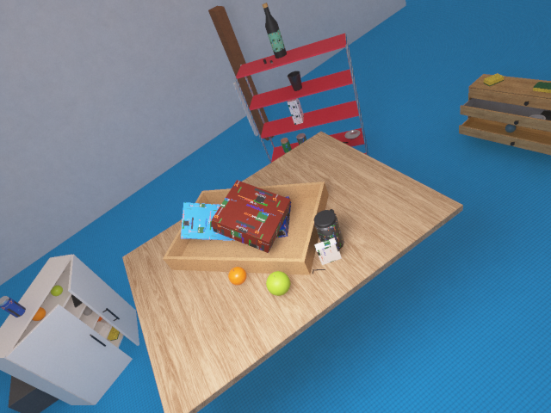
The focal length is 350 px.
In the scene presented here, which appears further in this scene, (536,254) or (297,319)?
(536,254)

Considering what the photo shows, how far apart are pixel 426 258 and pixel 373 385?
0.821 m

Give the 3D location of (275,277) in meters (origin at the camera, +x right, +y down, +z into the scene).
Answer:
(-0.001, 0.233, 1.157)

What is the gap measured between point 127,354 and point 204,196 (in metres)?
1.398

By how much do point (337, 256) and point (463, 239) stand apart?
4.329 feet

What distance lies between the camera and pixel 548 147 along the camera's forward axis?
88.74 inches

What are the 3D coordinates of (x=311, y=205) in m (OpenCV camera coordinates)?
(0.148, -0.005, 1.459)

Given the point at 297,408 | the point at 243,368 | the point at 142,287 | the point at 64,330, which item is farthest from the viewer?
the point at 64,330

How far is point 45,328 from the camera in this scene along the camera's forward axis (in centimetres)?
183.9

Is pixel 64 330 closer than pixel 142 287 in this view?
No

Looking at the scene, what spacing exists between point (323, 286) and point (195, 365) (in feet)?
1.567

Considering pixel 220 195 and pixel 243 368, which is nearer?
pixel 243 368

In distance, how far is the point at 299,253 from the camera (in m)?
1.293

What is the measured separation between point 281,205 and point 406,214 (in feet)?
1.501

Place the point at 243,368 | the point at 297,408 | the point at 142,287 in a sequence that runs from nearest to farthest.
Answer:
1. the point at 243,368
2. the point at 142,287
3. the point at 297,408

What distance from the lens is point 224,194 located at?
1.625m

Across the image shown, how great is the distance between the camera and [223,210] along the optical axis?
1311 millimetres

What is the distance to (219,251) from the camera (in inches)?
56.59

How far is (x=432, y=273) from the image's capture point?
2.051 metres

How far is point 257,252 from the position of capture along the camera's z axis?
4.476 ft

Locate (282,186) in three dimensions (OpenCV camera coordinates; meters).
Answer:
(0.031, -0.086, 1.493)

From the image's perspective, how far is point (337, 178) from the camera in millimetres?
1530

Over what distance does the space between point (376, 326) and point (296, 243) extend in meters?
0.926
